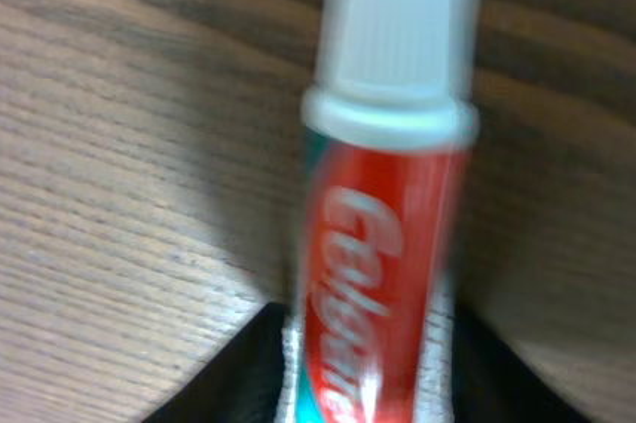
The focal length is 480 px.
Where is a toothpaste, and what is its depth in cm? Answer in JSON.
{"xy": [388, 112], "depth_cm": 7.4}
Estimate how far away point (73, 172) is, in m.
0.091
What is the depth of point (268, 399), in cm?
8.5
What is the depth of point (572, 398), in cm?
9.9
